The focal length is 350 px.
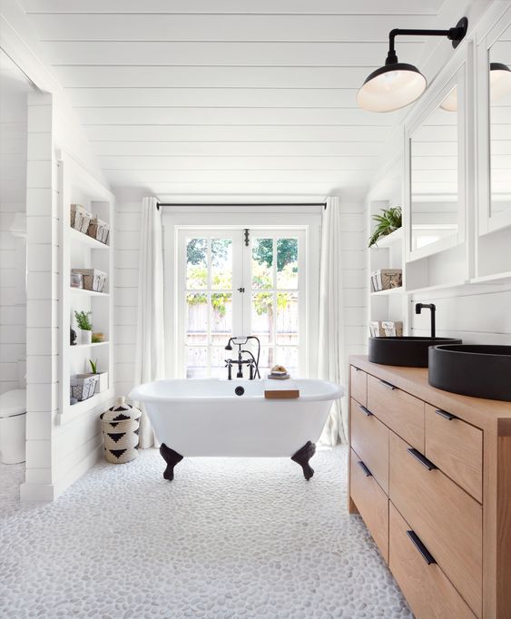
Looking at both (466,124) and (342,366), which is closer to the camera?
(466,124)

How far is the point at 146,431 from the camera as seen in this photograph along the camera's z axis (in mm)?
3096

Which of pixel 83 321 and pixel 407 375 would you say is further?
pixel 83 321

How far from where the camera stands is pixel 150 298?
312 cm

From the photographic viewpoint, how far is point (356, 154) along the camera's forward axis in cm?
272

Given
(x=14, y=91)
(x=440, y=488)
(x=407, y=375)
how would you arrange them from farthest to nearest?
1. (x=14, y=91)
2. (x=407, y=375)
3. (x=440, y=488)

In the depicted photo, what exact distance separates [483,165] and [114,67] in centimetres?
201

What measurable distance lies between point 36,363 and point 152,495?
1.12m

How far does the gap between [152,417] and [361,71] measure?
8.33ft

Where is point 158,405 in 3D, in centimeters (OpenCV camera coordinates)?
(-65, 64, 236)

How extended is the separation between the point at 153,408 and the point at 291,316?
1.55m

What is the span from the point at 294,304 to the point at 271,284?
29 cm

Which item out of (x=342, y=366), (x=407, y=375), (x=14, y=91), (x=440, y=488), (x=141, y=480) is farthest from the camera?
(x=342, y=366)

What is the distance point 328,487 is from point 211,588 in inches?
42.7

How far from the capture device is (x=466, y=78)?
1.41 metres

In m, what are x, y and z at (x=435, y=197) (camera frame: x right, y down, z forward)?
(0.87, -0.54, 1.71)

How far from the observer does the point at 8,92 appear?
2.14m

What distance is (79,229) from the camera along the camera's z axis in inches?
103

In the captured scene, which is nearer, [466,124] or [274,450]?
[466,124]

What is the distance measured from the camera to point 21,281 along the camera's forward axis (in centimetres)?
313

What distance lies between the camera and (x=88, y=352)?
3.02 m

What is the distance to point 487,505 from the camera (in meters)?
0.82

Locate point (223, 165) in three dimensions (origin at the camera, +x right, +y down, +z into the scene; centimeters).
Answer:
(-25, -114, 280)
